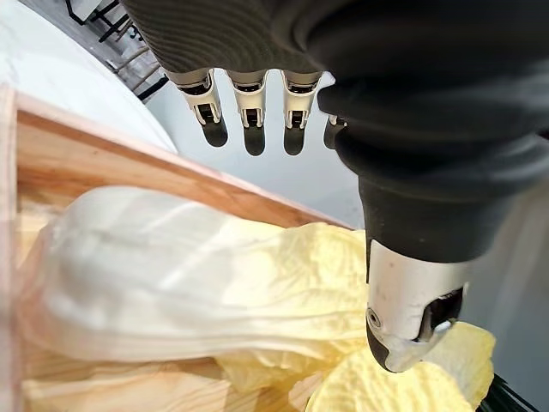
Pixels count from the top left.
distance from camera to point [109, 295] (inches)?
5.3 in

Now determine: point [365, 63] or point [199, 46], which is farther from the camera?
point [199, 46]

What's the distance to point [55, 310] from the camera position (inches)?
4.4 in

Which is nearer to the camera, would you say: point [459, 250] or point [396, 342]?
point [459, 250]

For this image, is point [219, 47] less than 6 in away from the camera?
yes

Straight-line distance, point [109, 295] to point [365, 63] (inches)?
6.1 in

